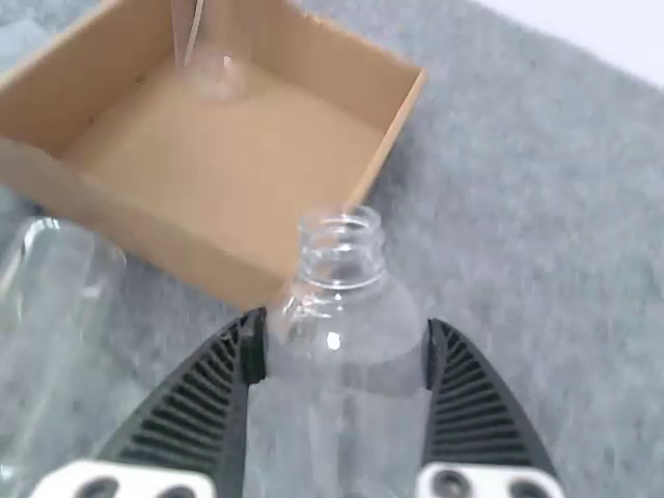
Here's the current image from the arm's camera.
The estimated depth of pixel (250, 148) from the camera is 28.8 centimeters.
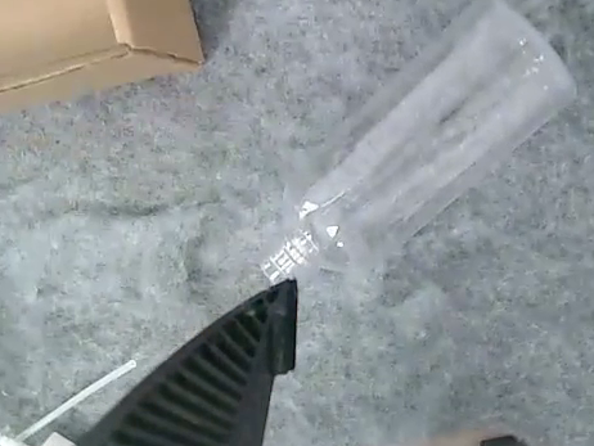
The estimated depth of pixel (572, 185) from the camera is 19.5 centimeters.
